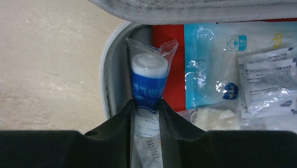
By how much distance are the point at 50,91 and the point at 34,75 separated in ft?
0.086

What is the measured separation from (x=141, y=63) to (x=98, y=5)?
5.9 cm

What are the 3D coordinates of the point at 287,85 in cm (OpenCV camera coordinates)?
(12.0, 0.2, 13.8)

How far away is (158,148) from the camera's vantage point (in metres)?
0.195

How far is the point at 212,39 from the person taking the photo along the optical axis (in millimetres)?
152

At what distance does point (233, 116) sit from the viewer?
0.552ft

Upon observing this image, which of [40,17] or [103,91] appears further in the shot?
[40,17]

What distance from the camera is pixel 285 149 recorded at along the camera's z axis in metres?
0.032

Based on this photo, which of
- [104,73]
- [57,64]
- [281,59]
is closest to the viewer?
[104,73]

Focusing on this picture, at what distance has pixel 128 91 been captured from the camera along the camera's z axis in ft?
0.534

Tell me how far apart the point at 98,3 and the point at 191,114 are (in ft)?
0.495

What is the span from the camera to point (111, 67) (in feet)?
0.368

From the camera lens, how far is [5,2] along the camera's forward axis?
0.560 ft

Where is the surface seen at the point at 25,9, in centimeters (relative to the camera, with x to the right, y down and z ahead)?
(-13.2, -8.0, 17.3)

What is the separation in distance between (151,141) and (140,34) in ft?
0.408

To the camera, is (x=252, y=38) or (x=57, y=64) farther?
(x=57, y=64)

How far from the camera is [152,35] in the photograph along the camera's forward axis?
0.166m

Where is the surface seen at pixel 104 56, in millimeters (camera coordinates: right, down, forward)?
(-28, -17, 102)

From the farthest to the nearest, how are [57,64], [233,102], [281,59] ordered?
[57,64] > [233,102] > [281,59]

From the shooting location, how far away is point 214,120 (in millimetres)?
174

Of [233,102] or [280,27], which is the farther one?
[233,102]

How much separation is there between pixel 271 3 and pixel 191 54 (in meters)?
0.086

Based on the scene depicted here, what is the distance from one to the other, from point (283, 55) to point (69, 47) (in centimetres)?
21.5
